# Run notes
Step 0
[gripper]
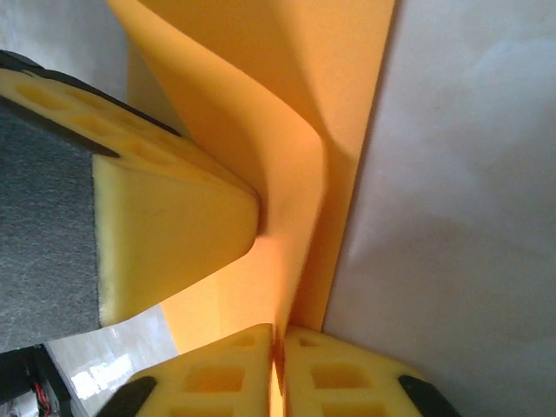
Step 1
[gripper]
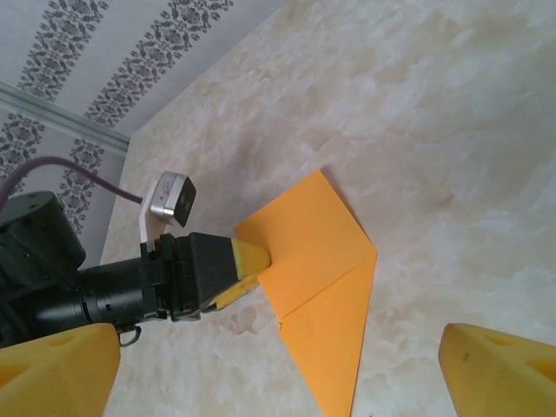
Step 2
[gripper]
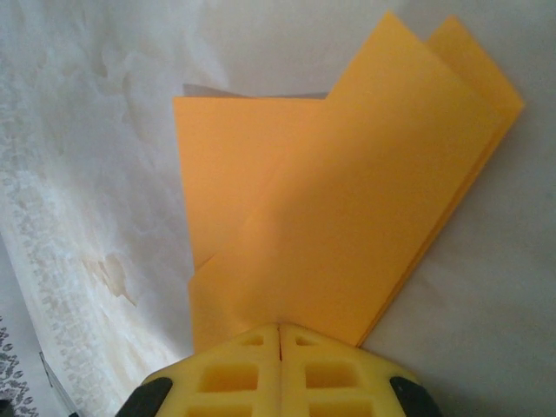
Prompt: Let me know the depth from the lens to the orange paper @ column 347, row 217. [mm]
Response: around 69 mm

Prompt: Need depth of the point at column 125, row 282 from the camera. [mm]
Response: around 175 mm

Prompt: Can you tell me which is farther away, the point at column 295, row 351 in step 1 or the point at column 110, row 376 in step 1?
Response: the point at column 295, row 351 in step 1

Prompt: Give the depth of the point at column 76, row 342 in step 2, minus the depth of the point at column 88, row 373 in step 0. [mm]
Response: 74 mm

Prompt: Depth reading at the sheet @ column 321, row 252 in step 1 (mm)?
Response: around 281 mm

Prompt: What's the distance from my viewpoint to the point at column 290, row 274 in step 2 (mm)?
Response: around 85 mm

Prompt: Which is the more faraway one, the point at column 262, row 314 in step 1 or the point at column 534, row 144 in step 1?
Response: the point at column 262, row 314 in step 1

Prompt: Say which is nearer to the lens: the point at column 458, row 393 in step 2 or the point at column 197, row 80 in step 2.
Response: the point at column 458, row 393 in step 2

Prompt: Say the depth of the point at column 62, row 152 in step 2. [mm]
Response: around 190 mm

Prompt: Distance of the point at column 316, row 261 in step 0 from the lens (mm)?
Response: around 79 mm

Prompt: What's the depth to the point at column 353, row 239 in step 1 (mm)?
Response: around 273 mm

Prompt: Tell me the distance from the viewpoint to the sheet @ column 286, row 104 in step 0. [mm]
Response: around 73 mm

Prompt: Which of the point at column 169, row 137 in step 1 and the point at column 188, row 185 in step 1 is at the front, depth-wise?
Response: the point at column 188, row 185 in step 1

